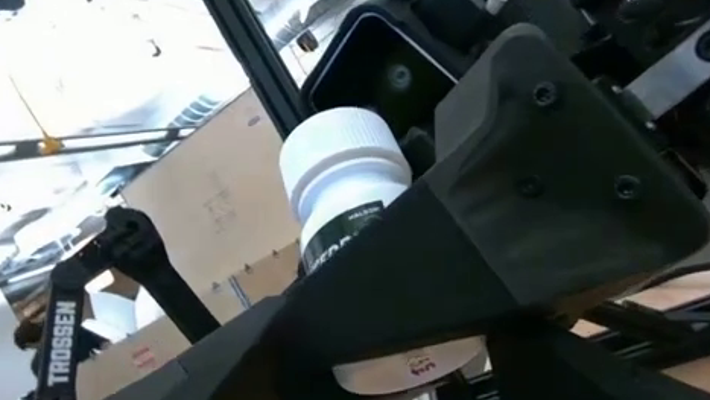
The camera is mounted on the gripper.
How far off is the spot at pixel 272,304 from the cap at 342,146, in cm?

4.8 cm

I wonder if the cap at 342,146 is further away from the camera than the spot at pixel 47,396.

no

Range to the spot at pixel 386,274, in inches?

3.9 in

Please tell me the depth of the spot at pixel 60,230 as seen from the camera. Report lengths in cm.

349.0 cm

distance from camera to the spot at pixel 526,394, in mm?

86 mm

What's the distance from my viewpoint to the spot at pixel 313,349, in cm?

10.0 cm

